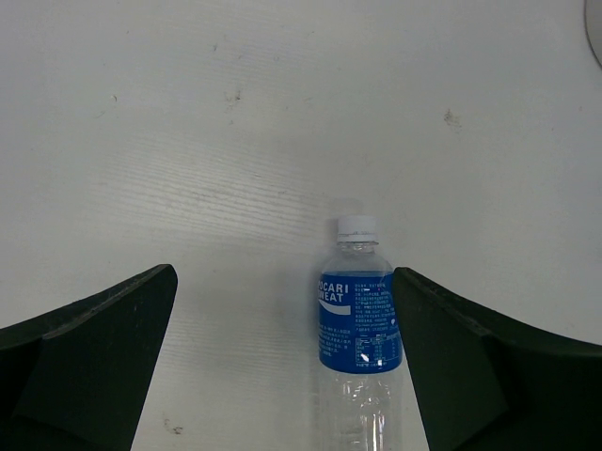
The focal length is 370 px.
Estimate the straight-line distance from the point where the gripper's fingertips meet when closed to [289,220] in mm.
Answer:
159

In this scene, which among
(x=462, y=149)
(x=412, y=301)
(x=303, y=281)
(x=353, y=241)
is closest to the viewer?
(x=412, y=301)

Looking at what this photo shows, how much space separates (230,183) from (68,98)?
139mm

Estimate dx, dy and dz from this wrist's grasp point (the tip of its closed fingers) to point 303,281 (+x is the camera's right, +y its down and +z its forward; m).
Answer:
(0.011, 0.025, 0.158)

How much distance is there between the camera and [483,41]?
337mm

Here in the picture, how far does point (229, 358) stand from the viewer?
0.973ft

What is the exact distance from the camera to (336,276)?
26.5 cm

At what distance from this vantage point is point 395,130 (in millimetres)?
322

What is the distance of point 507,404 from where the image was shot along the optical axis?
0.068 m

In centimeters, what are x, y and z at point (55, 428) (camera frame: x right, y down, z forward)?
(-5.2, 4.2, 7.8)

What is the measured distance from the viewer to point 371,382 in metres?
0.316

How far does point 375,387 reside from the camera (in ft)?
1.038

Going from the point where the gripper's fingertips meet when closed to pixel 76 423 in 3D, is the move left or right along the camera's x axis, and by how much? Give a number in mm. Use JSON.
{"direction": "left", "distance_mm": 46}

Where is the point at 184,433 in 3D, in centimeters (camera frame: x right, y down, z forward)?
(-9.0, 16.1, 29.1)

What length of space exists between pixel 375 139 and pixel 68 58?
0.253 metres

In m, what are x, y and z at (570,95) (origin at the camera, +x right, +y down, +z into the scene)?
(0.264, -0.132, 0.351)

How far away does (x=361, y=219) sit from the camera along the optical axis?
27.5 cm

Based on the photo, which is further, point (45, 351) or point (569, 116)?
point (569, 116)

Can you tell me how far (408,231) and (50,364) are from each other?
0.290 m

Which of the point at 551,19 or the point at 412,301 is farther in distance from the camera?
the point at 551,19

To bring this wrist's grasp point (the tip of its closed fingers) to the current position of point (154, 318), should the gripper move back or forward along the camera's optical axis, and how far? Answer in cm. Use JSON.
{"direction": "back", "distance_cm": 1.9}

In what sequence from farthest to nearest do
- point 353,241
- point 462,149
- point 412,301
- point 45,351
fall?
point 462,149 > point 353,241 > point 412,301 > point 45,351

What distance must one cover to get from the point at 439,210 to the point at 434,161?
1.76 inches

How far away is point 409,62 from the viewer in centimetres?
32.4

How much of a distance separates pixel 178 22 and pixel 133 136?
100 mm

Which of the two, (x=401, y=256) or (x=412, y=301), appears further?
(x=401, y=256)

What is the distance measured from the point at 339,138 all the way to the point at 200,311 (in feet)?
0.602
